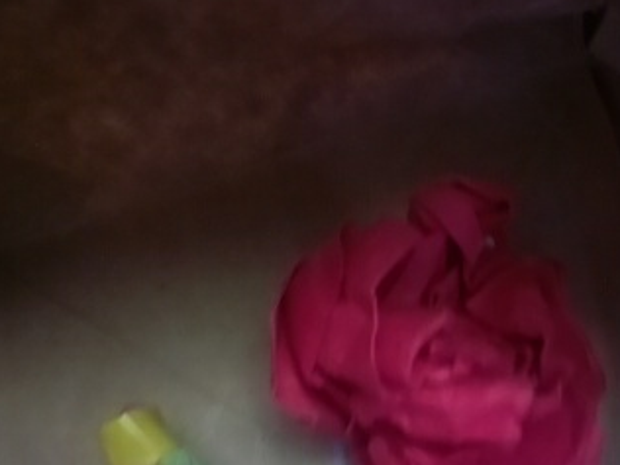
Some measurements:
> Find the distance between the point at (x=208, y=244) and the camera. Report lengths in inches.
Somewhere near 6.3 inches.
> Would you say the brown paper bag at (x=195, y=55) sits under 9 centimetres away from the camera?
Nope
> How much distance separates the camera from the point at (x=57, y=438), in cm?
Its depth is about 14.7 centimetres.
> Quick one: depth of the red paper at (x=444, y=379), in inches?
Roughly 4.0 inches.
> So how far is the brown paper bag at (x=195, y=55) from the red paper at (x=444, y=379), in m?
About 0.085 metres apart.
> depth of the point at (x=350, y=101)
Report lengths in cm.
About 15.7 centimetres.
